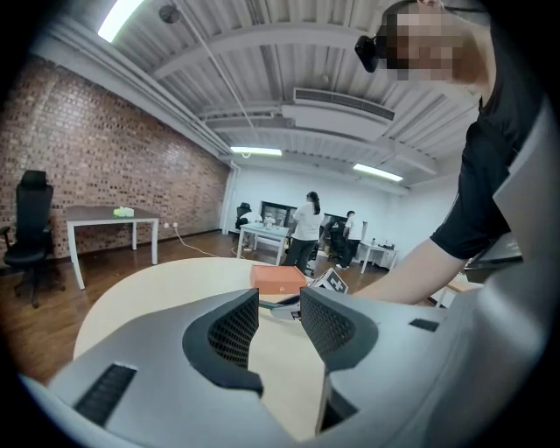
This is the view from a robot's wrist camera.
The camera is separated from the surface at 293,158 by 3.55 metres.
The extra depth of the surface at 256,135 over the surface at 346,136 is 0.56 metres.
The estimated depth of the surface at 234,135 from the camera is 3.00 metres.
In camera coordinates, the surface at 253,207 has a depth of 4.18 metres.
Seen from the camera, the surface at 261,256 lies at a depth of 2.87 metres.
